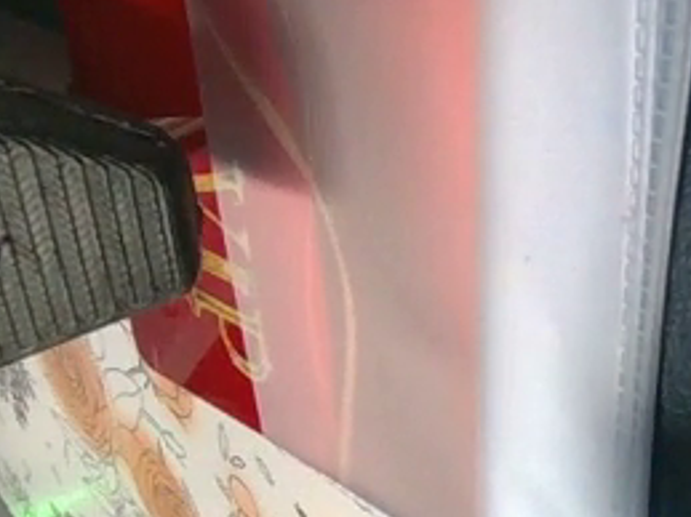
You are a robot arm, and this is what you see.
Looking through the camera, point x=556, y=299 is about 9.1 centimetres away.
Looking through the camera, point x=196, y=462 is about 21.1 centimetres away.
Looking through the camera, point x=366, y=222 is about 10.5 centimetres away.
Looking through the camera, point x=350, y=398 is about 12.1 centimetres away.
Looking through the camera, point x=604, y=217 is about 8.3 centimetres away.
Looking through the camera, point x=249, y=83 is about 10.9 centimetres away.
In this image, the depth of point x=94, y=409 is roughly 25.3 centimetres.
